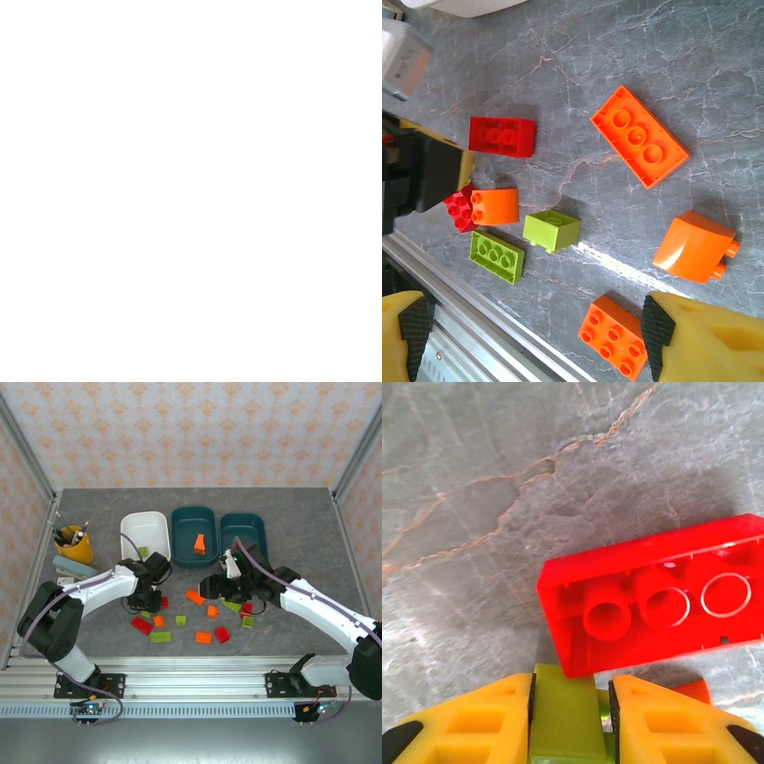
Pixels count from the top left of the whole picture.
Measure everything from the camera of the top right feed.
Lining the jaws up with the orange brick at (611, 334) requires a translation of 54 mm right and 113 mm down.
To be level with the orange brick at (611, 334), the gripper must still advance 80 mm.
